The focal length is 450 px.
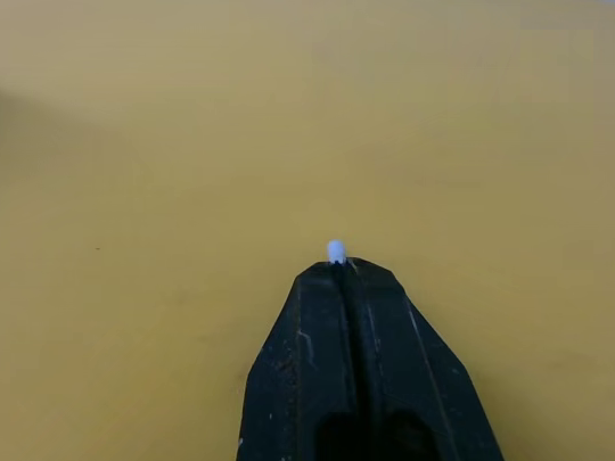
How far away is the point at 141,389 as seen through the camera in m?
0.083

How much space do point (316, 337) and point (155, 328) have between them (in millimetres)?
41

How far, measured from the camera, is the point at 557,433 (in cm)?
7.9

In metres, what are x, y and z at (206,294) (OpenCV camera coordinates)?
(-0.023, 0.014, 0.098)

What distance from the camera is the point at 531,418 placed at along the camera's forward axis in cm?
8.0

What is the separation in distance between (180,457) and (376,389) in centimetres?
3.7

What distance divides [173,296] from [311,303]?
0.125 ft

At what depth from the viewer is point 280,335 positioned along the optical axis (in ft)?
0.232

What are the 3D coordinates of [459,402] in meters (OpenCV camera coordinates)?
(0.021, 0.024, 0.062)

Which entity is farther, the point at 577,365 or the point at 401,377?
the point at 577,365

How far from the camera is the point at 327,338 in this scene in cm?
6.8

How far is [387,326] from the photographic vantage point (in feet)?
0.229

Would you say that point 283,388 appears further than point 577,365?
No

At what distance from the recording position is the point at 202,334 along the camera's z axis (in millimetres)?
90

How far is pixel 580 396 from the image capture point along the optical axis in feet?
0.274

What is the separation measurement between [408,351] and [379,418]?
1.2 centimetres

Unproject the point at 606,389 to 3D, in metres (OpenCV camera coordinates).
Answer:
(0.058, 0.031, 0.085)

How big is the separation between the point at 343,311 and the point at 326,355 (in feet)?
0.034

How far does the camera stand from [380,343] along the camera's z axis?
66 mm

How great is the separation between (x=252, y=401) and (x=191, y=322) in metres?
0.035
